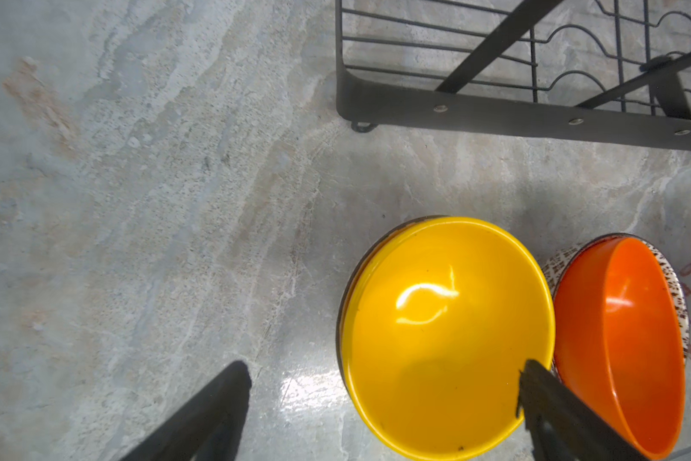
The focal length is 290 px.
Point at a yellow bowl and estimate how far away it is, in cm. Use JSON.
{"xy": [447, 315], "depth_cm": 18.1}
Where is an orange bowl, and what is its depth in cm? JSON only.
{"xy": [618, 349], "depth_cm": 21.0}
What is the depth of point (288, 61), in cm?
20.0
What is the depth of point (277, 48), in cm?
19.9
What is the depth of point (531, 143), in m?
0.249
